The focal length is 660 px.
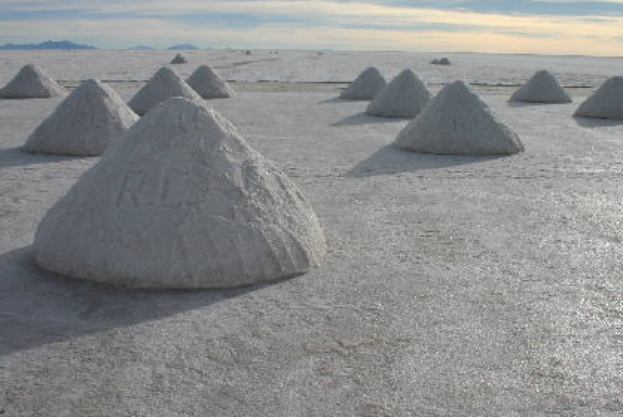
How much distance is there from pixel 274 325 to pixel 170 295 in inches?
25.9

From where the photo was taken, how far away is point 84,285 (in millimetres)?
3628

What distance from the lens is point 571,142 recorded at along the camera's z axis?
9096 millimetres

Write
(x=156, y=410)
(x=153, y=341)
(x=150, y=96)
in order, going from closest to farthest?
(x=156, y=410)
(x=153, y=341)
(x=150, y=96)

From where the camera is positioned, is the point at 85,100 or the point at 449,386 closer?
the point at 449,386

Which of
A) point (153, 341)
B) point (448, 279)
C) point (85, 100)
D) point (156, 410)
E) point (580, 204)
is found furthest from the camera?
point (85, 100)

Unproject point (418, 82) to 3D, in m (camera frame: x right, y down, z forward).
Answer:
(1.99, -2.33, 12.08)

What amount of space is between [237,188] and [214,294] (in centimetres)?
59

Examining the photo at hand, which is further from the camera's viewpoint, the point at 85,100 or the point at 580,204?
the point at 85,100

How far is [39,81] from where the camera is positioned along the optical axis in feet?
48.4

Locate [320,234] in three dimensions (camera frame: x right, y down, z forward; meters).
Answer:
(0.06, 0.16, 4.11)

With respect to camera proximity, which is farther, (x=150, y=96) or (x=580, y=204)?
(x=150, y=96)

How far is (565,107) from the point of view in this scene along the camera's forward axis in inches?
560

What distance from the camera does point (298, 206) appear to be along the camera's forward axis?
3.98 metres

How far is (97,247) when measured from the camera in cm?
360

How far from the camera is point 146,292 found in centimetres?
353

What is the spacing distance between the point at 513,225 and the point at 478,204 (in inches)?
26.1

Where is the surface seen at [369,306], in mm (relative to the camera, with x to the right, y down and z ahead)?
(293, 488, 3361)

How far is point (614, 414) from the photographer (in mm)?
2406

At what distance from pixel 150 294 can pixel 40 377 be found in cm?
87

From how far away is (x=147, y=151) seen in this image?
371 centimetres

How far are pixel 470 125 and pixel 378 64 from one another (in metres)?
26.2

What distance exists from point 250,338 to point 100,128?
5459 millimetres
